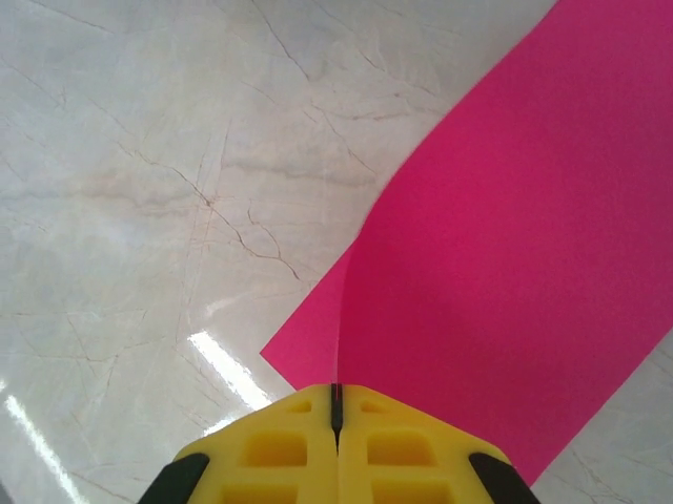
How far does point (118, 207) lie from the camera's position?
0.610 ft

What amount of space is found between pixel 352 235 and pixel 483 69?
0.08 m

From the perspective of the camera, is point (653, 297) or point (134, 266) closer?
point (653, 297)

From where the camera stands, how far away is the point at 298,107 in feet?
0.57

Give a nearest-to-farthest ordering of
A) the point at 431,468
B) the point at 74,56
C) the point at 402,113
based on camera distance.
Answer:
the point at 431,468 → the point at 402,113 → the point at 74,56

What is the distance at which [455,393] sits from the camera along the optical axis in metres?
0.14

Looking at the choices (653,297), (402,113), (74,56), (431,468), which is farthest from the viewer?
(74,56)

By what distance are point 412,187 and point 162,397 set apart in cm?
13.0

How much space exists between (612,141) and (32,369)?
0.25m

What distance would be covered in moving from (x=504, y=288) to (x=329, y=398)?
0.09 metres

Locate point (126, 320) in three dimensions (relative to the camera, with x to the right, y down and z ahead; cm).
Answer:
(-8.8, 2.9, 17.6)

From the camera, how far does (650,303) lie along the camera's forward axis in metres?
0.13

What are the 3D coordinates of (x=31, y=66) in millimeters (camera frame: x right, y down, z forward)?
(-155, -97, 211)

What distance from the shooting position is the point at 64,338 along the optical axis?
0.18 m

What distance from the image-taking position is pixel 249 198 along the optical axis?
0.17 metres

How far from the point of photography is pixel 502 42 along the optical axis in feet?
0.51

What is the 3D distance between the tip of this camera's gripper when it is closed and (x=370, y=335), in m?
0.06

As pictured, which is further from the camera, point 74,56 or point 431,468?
point 74,56

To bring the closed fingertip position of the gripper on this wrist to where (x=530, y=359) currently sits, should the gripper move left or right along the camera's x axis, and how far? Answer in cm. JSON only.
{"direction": "right", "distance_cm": 6.4}

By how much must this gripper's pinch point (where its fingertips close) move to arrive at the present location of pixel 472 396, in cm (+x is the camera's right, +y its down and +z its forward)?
(4.6, 1.3, 4.5)

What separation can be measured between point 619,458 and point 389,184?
0.12 meters

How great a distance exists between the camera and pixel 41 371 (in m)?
0.18

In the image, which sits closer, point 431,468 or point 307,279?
point 431,468

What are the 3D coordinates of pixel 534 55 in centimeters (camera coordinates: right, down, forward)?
(7.6, -7.4, 15.2)

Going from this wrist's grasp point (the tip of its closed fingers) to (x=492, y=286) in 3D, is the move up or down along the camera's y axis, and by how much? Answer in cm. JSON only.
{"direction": "up", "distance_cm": 2.4}

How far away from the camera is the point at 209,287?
0.17m

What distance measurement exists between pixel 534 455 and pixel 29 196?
0.24 meters
